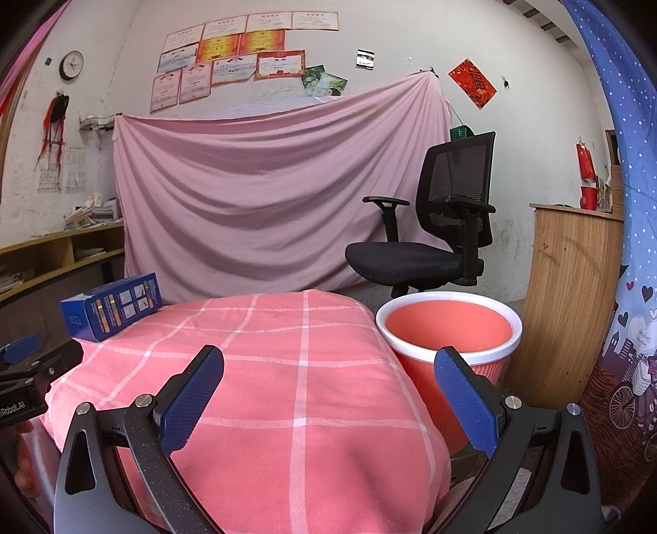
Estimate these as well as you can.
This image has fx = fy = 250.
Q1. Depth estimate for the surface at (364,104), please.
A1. Depth: 109.8 cm.

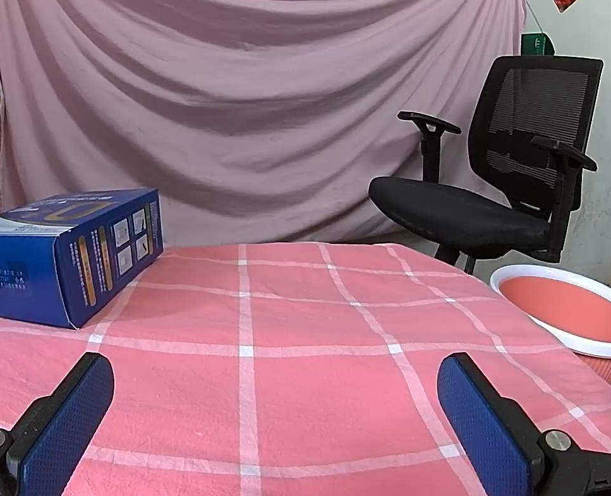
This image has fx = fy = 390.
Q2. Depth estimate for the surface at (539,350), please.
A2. Depth: 29.6 cm.

